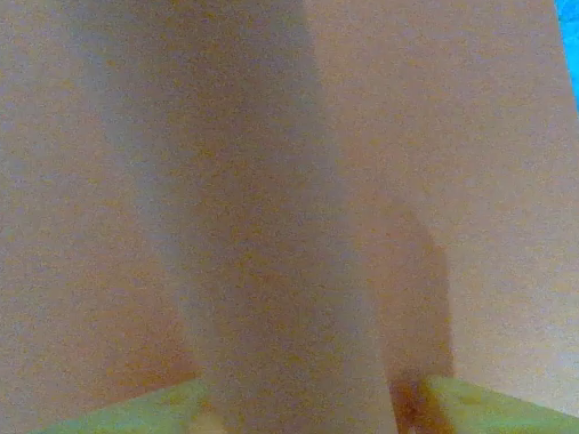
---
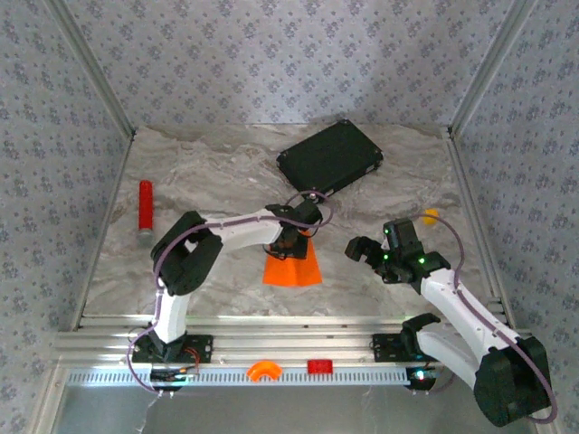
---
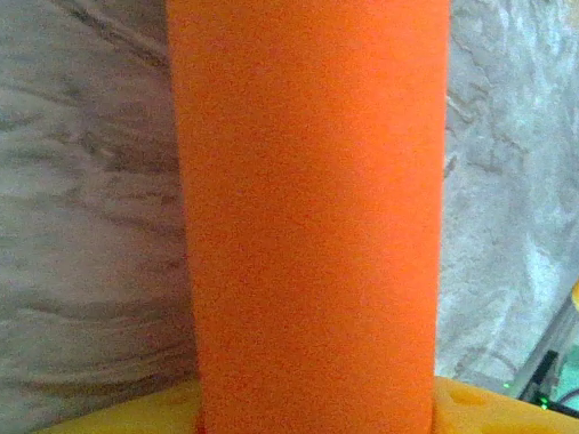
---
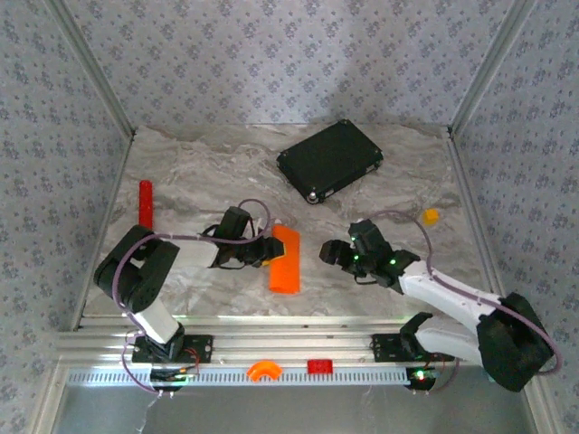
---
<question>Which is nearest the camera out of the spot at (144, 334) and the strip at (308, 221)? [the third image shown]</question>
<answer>Should be the strip at (308, 221).</answer>
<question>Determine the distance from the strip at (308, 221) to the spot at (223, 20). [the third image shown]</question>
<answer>They're about 2.2 cm apart.</answer>
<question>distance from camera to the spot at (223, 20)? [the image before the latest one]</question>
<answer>The depth is 4.5 cm.</answer>
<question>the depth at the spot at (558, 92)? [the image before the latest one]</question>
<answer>Roughly 27.5 cm.</answer>
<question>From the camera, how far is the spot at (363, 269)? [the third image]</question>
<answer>5.0 cm.</answer>
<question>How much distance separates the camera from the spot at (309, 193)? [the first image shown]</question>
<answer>Estimated at 8.2 cm.</answer>
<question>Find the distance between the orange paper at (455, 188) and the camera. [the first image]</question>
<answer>I'd say 8.4 cm.</answer>
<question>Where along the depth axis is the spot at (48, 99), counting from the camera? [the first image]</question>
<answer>Roughly 8.0 cm.</answer>
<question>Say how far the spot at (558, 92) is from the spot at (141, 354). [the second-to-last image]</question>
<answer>Approximately 29.5 cm.</answer>
